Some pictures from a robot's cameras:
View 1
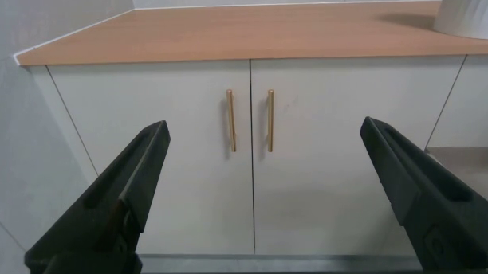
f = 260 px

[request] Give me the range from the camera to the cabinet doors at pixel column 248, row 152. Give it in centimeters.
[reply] 61.4
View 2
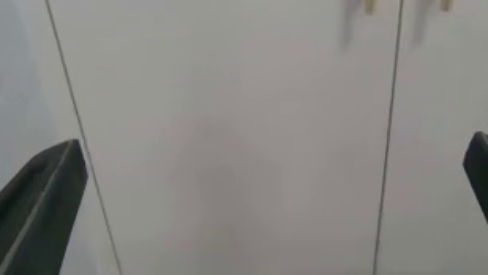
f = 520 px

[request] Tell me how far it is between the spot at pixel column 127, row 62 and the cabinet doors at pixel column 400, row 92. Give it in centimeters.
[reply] 33.6
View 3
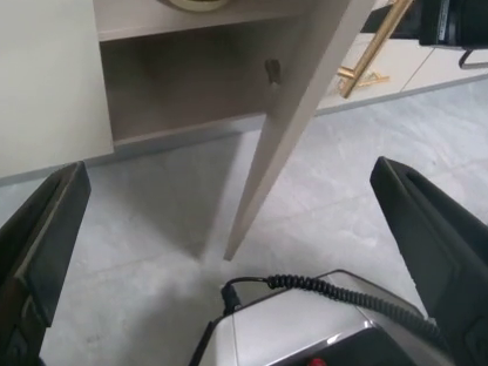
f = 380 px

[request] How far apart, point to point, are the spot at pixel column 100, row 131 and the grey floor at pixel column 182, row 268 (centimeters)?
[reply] 35.2
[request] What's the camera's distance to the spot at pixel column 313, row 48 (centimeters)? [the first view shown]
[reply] 46.5
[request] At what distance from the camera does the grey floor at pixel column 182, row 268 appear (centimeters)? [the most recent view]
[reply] 86.4
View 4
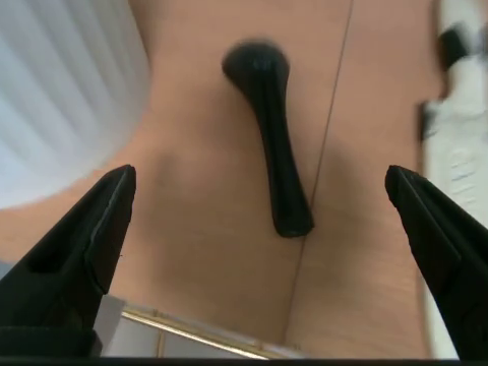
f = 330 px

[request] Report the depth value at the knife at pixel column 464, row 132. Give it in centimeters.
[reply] 22.7
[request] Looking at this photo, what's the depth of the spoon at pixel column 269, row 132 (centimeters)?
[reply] 21.3
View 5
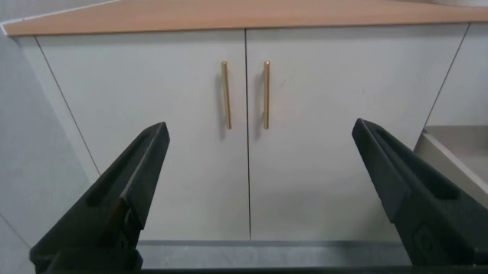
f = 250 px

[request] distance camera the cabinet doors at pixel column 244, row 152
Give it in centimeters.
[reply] 61.5
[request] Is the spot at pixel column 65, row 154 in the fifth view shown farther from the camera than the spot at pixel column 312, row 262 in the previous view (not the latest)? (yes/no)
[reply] yes
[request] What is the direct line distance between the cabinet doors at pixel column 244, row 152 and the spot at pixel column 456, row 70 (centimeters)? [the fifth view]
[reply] 47.1
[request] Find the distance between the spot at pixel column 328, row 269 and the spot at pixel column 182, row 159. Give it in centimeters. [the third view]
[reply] 45.7
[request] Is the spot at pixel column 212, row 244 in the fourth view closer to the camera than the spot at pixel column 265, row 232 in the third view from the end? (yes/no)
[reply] yes
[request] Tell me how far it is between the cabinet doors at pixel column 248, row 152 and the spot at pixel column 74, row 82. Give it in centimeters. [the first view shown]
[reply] 39.1
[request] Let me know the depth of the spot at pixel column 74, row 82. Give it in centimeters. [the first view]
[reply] 52.5
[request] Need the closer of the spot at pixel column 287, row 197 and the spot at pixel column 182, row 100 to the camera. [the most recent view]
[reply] spot at pixel column 182, row 100
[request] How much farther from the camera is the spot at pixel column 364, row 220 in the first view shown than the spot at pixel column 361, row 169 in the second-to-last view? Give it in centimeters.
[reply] 52.6
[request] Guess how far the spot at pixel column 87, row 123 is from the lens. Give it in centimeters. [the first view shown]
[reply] 58.2
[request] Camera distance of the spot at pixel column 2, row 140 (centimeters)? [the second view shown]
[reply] 55.8
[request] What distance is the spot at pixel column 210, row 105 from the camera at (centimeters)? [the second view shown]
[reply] 65.4
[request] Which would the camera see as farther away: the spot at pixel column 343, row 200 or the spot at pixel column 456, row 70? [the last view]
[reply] spot at pixel column 343, row 200
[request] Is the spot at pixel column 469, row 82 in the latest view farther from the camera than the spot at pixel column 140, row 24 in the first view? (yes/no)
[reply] no
